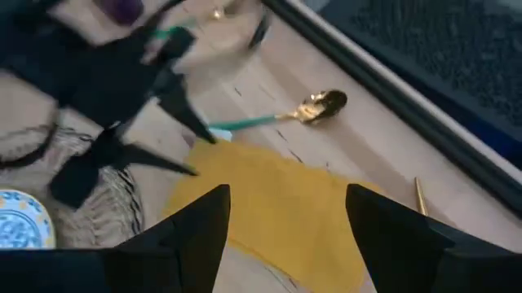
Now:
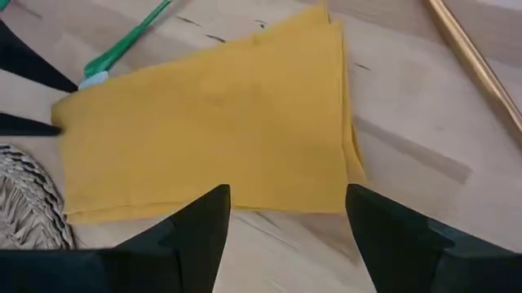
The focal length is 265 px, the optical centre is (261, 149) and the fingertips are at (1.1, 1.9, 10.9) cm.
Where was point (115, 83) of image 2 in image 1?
[232, 147]
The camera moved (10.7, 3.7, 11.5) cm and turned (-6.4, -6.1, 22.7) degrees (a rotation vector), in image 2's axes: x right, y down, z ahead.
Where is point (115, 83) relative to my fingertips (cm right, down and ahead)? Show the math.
Same point in image 1: (232, 147)
Lens distortion: small
Corrected for the turn = (232, 147) rotated by (6.4, 6.1, -22.7) degrees = (255, 124)
Parallax in x = 255 - 115 = 140 px
Pixels from centre = 255 - 261 = -6 px
Depth = (focal length * move right - pixels from centre * move ahead) / parallax = (265 * 10.7 - (-6) * 11.5) / 140 = (2835.5 - (-69)) / 140 = 2904.5 / 140 = 20.7 cm
Right of the camera = (x - centre x) * depth / focal length = (115 - 261) * 20.7 / 265 = -11.4 cm
Down from the camera = (y - centre y) * depth / focal length = (83 - 149) * 20.7 / 265 = -5.2 cm
Offset = (right, down, depth) - fingertips = (-11.4, -5.2, 20.7) - (1.1, 1.9, 10.9) = (-12.5, -7.1, 9.8) cm
Between the fingers? no
